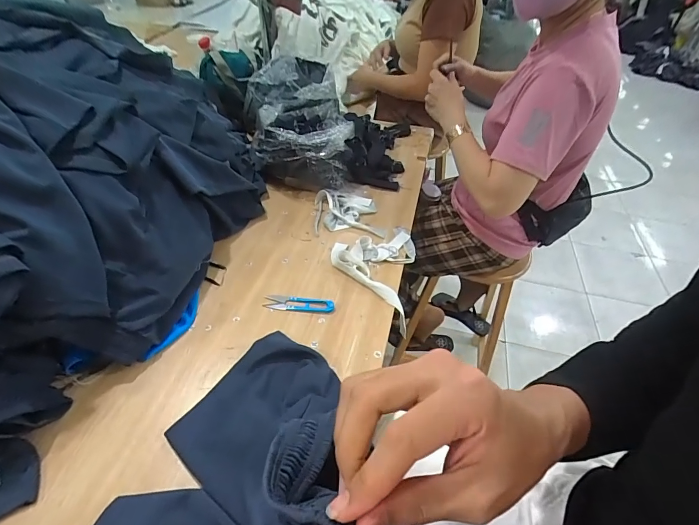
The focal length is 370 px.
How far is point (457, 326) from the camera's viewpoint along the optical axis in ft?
5.41

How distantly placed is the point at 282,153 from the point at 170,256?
14.50 inches

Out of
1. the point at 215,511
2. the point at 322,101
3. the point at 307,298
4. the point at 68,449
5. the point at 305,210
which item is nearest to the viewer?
the point at 215,511

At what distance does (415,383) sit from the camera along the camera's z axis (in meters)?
0.21

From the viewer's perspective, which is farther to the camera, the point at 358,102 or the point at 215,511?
the point at 358,102

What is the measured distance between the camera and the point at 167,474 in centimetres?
44.4

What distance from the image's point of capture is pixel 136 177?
0.58 meters

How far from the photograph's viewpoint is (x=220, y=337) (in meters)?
0.59

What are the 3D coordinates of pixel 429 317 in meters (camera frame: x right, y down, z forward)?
(0.259, 0.180, 1.210)

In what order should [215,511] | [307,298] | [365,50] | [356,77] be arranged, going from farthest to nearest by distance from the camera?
[365,50] > [356,77] > [307,298] > [215,511]

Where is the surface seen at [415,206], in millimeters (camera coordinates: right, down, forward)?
(164, -139, 929)

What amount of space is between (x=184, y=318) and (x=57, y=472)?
0.24 m

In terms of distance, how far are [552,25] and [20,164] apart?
33.50 inches

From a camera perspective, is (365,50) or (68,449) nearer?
(68,449)

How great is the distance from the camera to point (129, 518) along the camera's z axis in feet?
1.30

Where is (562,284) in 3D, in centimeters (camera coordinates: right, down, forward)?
(110.9, 11.4, 194.4)

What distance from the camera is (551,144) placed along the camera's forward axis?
636mm

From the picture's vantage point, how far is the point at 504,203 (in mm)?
681

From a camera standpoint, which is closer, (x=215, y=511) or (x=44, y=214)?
(x=215, y=511)

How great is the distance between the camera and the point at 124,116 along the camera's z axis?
582 mm

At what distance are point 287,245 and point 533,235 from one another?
1.837 feet

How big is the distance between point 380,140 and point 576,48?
0.51 m

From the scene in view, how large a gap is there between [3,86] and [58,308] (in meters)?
0.33
